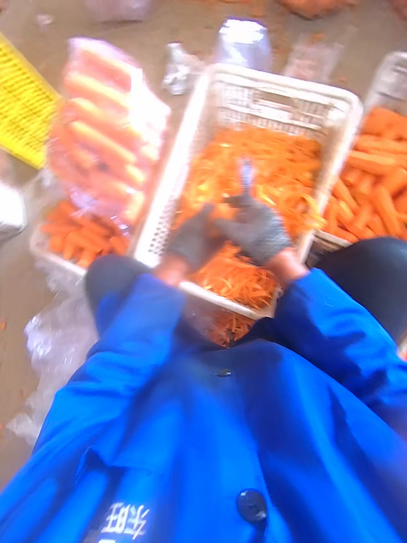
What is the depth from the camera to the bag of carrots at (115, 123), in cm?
56.7
